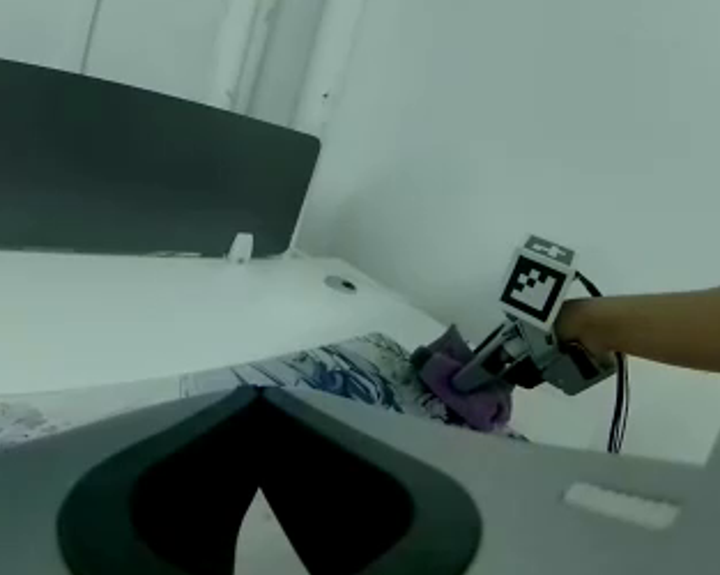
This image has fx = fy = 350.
Q1. Range to the spot at column 507, row 169? Give it in inches. Tell me briefly.
A1. Around 24.2 in.

Q2. Next, the distance between the spot at column 189, row 362 and the spot at column 295, row 233. Give it in inches. Tell me briefly.
A2. About 15.6 in apart.

Q3. Given the spot at column 205, row 28 and the spot at column 295, row 233, return the one closer to the camera. Tell me briefly.
A3. The spot at column 205, row 28, it seems.

Q4. what is distance of the spot at column 111, row 28 to the camera
Give it in inches. Tell me briefly.
A4. Looks like 13.2 in.

Q5. Distance from the spot at column 111, row 28 to the spot at column 507, row 169? Give it in inches. Tell me briefly.
A5. ~28.0 in

Q6. How much is the distance from the spot at column 5, row 286 to the spot at column 567, row 113? Give it in inches. Tell me briefly.
A6. 34.1 in

Q7. What's the z-distance of the spot at column 567, row 113 from the camera? Give it in inches. Answer in a sentence.
A7. The spot at column 567, row 113 sits about 21.6 in away.

